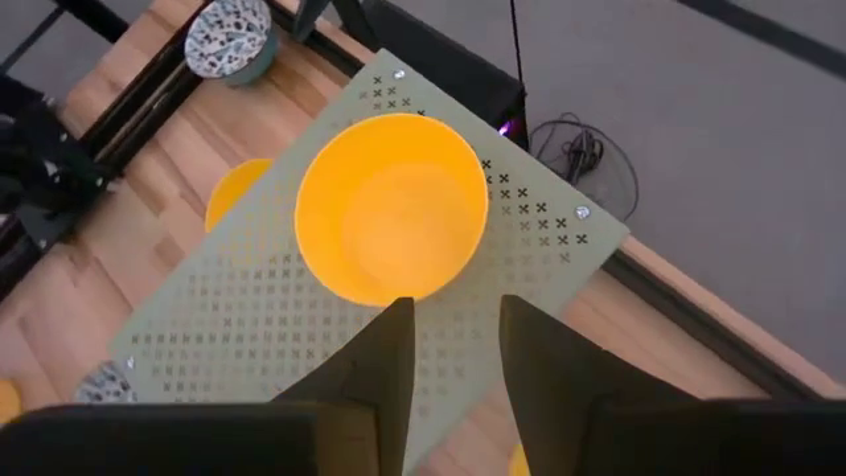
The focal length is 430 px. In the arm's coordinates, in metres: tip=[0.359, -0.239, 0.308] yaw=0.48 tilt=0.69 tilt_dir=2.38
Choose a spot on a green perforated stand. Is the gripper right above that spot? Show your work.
Green perforated stand: pixel (436, 317)
Where the gripper would land: (506, 343)
Gap right in the picture: about -0.044 m
Gap up in the picture: about 0.017 m
Picture right, in the arm's axes = (cos(yaw), sin(yaw)) = (cos(0.48), sin(0.48)) = (0.887, 0.462)
Picture up, in the arm's axes = (-sin(yaw), cos(yaw)) = (-0.462, 0.887)
Move = gap right * picture right + gap up * picture up = -0.044 * (0.887, 0.462) + 0.017 * (-0.462, 0.887) = (-0.047, -0.005) m
New position = tip + move = (0.359, -0.239) + (-0.047, -0.005) = (0.312, -0.244) m
Distance to move = sqrt((-0.047)^2 + (-0.005)^2) = 0.047 m
Lined up (within 0.02 m)? 0.047 >= 0.02, so no
